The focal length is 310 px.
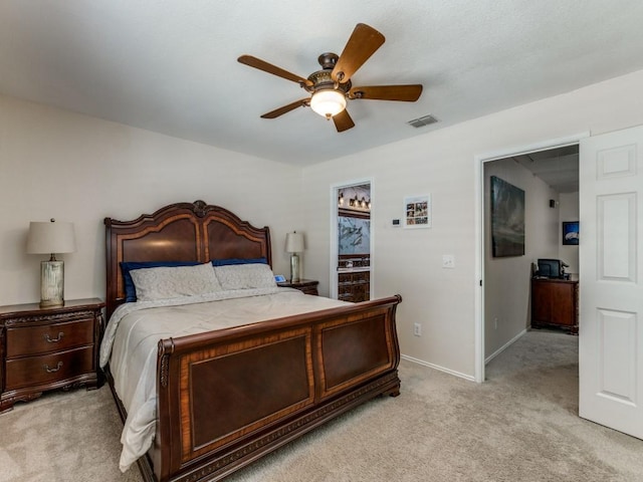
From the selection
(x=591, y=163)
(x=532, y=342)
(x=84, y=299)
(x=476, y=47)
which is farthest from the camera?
(x=532, y=342)

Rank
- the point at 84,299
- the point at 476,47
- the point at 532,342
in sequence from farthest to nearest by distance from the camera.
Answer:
the point at 532,342 > the point at 84,299 > the point at 476,47

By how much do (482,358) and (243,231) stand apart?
3073mm

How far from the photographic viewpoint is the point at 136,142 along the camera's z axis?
3.37 metres

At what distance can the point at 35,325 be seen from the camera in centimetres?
248

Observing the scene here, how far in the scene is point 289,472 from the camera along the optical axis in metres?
1.76

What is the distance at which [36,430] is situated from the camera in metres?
2.13

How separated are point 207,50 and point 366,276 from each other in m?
4.51

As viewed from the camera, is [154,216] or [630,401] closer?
[630,401]

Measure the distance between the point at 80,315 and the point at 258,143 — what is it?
2.51m

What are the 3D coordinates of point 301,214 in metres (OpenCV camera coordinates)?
(-0.31, -0.42, 4.94)

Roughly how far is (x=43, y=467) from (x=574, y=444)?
10.6ft

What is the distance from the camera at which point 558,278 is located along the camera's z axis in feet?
15.9

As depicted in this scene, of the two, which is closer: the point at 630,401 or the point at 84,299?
the point at 630,401

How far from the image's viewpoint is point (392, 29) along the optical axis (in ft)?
5.85

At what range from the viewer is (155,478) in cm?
150

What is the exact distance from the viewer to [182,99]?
8.72ft

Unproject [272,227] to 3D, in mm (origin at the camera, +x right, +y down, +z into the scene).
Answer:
(-722, -201, 4609)

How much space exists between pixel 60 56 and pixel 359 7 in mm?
1971

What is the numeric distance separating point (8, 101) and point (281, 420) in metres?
3.47

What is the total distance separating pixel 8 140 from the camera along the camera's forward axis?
2.72 meters

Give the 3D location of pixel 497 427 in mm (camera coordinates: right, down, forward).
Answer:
(1255, 1326, 2215)

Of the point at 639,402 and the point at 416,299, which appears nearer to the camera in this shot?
the point at 639,402
